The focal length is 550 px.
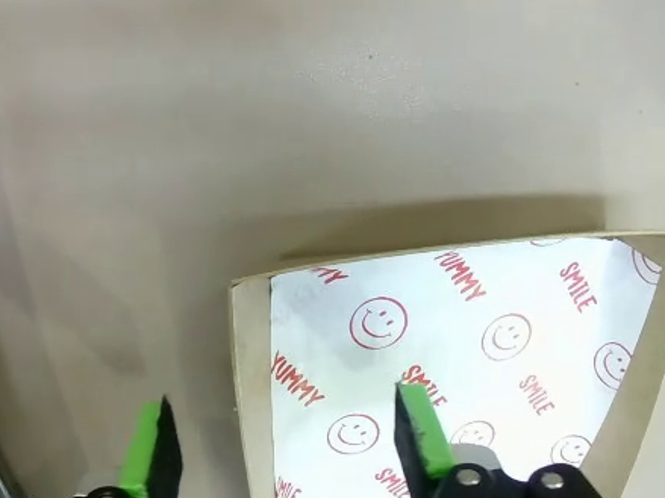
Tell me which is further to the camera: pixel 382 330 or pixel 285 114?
pixel 382 330

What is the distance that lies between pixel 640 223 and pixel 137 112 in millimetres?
161

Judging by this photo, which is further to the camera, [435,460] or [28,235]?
[28,235]

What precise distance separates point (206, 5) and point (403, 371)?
4.87 inches

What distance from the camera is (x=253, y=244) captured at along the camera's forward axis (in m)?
0.15

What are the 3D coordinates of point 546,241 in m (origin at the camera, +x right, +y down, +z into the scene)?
(0.067, -0.002, 0.162)

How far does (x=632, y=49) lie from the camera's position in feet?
0.48

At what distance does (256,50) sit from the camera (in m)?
0.13

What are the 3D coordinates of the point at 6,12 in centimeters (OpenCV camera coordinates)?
(-8.7, -6.3, 11.9)

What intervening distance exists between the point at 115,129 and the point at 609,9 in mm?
148

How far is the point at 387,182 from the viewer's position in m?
0.15

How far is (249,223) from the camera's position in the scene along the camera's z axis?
5.90 inches

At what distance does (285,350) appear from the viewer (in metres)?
0.16

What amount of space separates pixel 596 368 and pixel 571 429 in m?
0.03

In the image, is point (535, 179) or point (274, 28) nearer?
point (274, 28)

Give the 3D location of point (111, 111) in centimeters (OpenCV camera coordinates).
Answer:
(-5.8, -3.6, 13.3)

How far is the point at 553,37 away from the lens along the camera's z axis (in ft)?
0.46

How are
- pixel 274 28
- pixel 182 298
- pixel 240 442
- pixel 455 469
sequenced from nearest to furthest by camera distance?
pixel 455 469, pixel 274 28, pixel 182 298, pixel 240 442

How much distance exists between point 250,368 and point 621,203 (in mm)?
128

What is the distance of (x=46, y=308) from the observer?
0.491 feet

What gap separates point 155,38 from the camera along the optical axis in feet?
0.42

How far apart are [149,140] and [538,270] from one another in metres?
0.12

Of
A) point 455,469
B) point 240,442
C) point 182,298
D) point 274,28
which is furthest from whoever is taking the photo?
point 240,442
